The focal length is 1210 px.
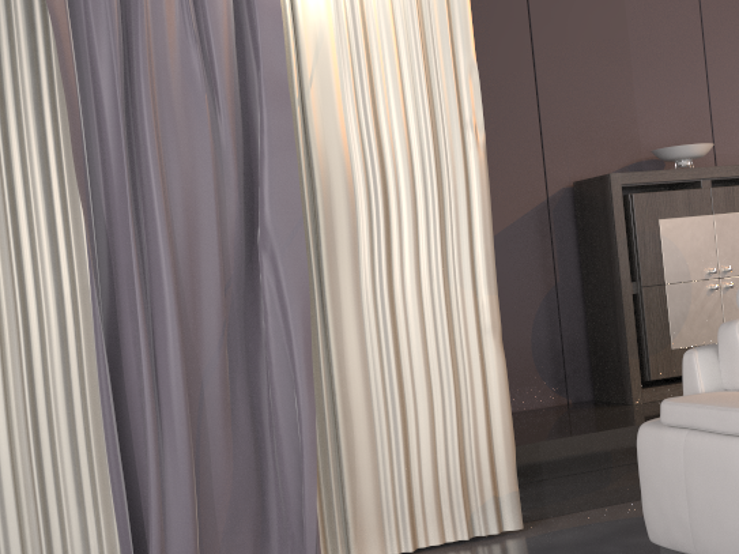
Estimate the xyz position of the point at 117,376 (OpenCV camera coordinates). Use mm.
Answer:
(-787, 314, 3897)

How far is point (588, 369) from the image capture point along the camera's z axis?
19.2 feet

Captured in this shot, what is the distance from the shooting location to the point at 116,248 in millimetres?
3891

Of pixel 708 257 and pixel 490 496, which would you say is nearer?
pixel 490 496

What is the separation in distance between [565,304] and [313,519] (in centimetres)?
225

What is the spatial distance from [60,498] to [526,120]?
9.59 feet

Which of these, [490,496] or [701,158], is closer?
[490,496]

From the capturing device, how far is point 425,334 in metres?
4.35

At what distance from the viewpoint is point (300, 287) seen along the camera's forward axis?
4041 mm

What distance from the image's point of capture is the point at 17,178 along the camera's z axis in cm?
393

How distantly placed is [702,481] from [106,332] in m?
1.90

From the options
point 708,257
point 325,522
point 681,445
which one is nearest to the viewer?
point 681,445

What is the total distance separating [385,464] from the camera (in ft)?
14.0

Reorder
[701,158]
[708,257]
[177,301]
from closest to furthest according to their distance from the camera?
[177,301]
[708,257]
[701,158]

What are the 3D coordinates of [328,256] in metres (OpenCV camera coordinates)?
(-0.14, -0.07, 4.22)

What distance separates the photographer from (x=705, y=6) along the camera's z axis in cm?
615

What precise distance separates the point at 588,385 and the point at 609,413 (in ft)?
1.87

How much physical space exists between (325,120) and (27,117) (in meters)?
0.97

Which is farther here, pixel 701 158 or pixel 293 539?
pixel 701 158

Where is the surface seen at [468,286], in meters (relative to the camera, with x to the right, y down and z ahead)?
(0.36, 0.04, 4.39)

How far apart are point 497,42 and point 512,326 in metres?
1.36

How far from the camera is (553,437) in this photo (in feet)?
15.5

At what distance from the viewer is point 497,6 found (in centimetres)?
576
